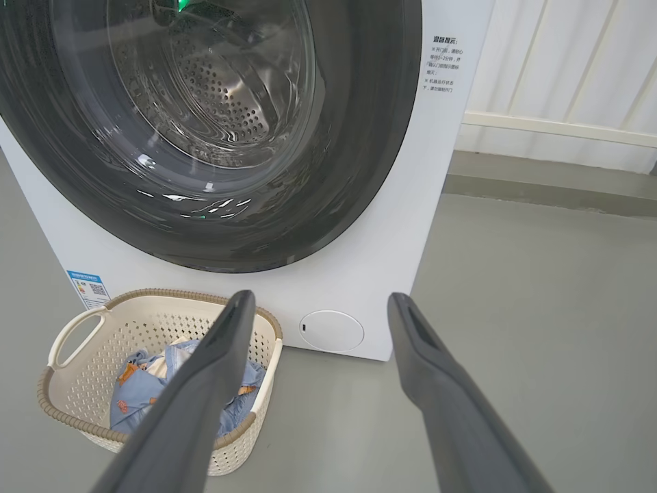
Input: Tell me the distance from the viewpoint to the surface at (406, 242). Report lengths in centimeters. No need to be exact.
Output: About 43 centimeters.
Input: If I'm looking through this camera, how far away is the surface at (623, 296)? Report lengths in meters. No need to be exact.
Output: The camera is 0.80 meters from the surface at (623, 296).
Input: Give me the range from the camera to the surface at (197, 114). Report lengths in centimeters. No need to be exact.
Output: It's 42 centimeters away.
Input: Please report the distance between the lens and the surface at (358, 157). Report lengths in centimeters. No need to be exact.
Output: The surface at (358, 157) sits about 33 centimeters away.
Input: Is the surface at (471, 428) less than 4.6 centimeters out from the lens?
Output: no
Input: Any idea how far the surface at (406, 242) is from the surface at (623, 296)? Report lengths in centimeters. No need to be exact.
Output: Just about 70 centimeters.
